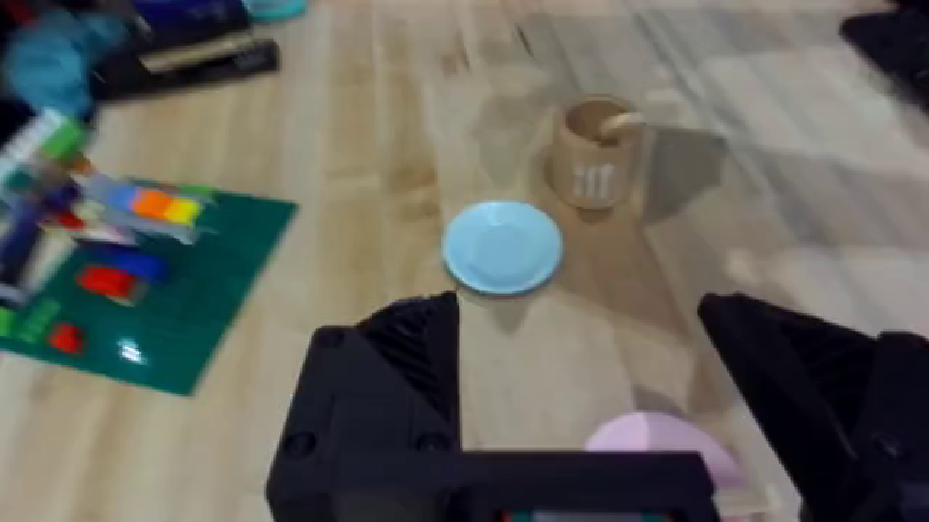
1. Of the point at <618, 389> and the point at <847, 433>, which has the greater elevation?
It's the point at <847, 433>.
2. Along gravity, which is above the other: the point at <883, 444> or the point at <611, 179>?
The point at <883, 444> is higher.
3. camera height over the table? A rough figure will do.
It's 0.29 meters up.
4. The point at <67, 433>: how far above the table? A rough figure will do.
Its height is 0.00 meters.
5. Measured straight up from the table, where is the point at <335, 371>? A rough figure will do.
Its height is 0.20 meters.
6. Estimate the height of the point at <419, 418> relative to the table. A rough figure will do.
It's 0.20 meters up.
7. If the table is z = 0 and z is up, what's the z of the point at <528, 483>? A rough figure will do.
Its height is 0.22 meters.
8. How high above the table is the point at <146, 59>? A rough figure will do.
It's 0.03 meters up.
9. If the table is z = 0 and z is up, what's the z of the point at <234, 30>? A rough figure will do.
It's 0.04 meters up.
